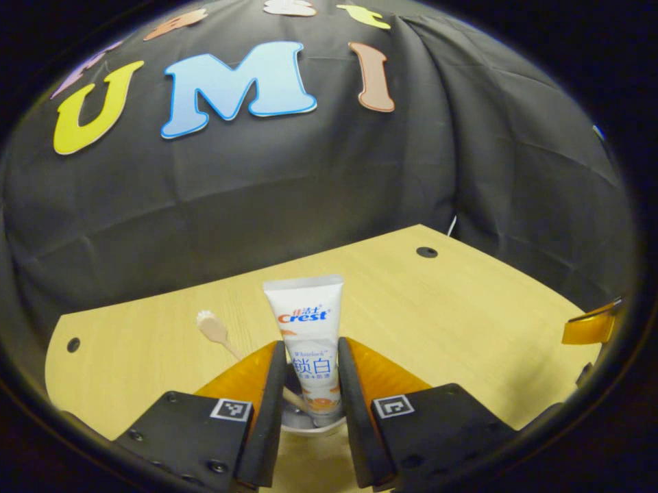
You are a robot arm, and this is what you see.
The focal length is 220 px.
the toothpaste at (306,335) depth (from camera) (cm): 10.4
estimated depth of point (460,285) (cm): 42.5
the toothpaste at (306,335) / point (132,322) distance (cm): 50.1
point (132,322) distance to camera (cm): 31.8
measured depth of point (393,194) (cm): 64.3
point (350,276) observed depth (cm): 48.8
front-most of point (216,386), point (410,211): point (216,386)
range point (350,142) to point (460,285) (cm): 48.2
